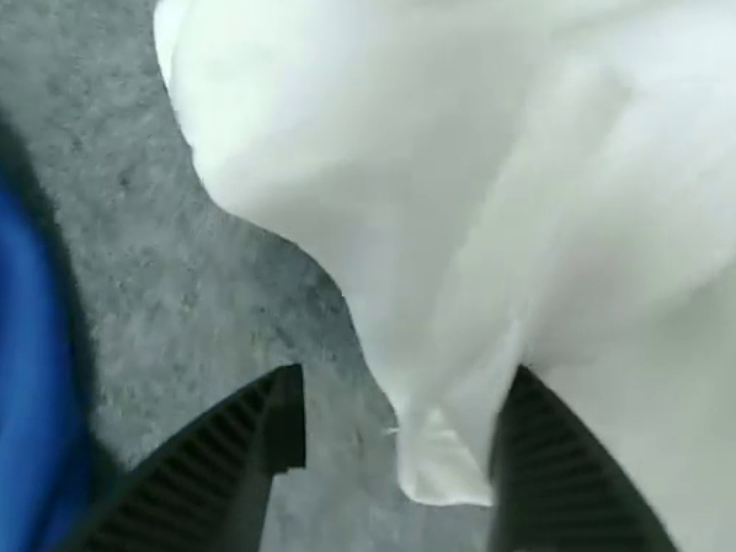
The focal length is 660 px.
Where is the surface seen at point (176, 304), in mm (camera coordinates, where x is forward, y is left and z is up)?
(170, 50, -7)

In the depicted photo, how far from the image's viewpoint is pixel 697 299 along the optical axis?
0.13 meters

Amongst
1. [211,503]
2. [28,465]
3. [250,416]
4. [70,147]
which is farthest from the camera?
[70,147]

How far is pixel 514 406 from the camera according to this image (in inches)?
4.54

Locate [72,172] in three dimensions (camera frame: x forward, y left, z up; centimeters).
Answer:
(17.7, 8.1, 2.8)

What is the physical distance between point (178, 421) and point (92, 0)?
0.11 metres

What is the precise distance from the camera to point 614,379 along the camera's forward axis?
0.447 feet

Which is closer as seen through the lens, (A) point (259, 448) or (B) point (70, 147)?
(A) point (259, 448)

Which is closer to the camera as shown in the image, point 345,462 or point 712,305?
point 712,305

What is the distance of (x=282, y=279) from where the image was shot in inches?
6.33

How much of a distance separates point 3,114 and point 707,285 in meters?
0.18

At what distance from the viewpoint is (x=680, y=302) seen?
0.13 metres

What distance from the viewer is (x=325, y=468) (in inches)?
6.33

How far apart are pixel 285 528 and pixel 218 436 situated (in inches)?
2.75

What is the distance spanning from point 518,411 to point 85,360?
123 mm

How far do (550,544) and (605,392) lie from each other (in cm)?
5.9

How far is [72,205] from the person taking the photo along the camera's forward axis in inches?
6.99

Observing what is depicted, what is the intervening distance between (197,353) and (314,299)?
3.6 cm

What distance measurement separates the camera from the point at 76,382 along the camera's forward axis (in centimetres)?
18.0

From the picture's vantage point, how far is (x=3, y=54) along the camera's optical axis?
0.599 ft

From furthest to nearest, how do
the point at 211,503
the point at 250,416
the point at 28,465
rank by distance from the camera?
the point at 28,465 > the point at 250,416 > the point at 211,503

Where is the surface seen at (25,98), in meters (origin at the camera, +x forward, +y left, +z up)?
(0.181, 0.096, 0.050)

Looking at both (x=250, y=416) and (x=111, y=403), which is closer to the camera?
(x=250, y=416)
